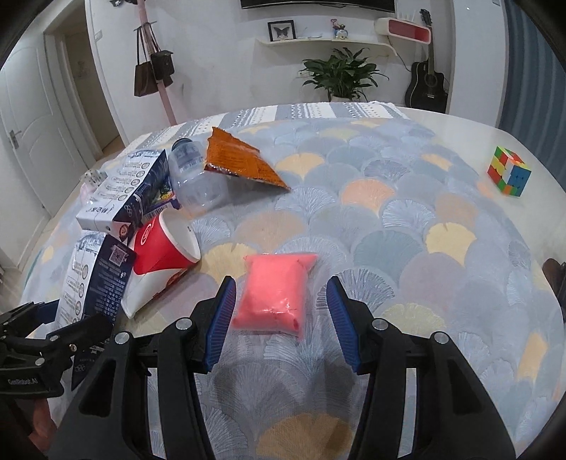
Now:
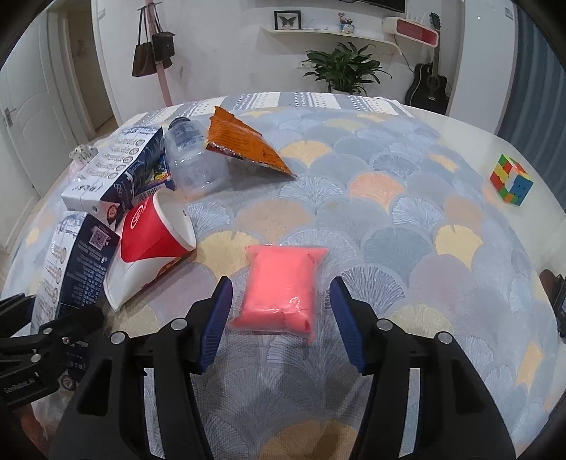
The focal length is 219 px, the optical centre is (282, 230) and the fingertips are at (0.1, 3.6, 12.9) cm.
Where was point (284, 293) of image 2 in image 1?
[277, 296]
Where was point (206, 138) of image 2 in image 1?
[205, 159]
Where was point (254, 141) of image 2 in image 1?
[249, 158]
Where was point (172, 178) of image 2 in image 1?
[176, 197]
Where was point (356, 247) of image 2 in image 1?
[346, 251]
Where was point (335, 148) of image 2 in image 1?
[328, 158]
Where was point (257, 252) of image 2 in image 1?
[253, 260]
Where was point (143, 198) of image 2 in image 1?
[151, 217]
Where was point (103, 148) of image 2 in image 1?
[112, 172]
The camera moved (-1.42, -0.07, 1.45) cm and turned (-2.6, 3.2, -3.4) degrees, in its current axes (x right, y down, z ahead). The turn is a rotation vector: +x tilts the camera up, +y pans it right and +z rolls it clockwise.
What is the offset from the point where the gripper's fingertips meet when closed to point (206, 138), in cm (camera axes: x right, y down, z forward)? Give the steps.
Same point in image 1: (205, 159)
Lens distortion: too large to triangulate
Depth ≈ 18.3 cm
Right of the camera ≈ -7.1 cm
Down from the camera ≈ -8.6 cm
Offset = (right, down, depth) − fingertips = (-7.1, -8.6, 18.3) − (0.1, 3.6, 12.9) = (-7.2, -12.2, 5.4) cm
Would closing now pinch that exact spot? no
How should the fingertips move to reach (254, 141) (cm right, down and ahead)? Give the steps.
Same point in image 1: (249, 158)
Lens distortion: too large to triangulate
Depth ≈ 19.9 cm
Right of the camera ≈ -2.8 cm
Down from the camera ≈ -8.7 cm
Offset = (right, down, depth) − fingertips = (-2.8, -8.7, 19.9) − (0.1, 3.6, 12.9) = (-2.9, -12.3, 7.0) cm
Would closing now pinch that exact spot? no
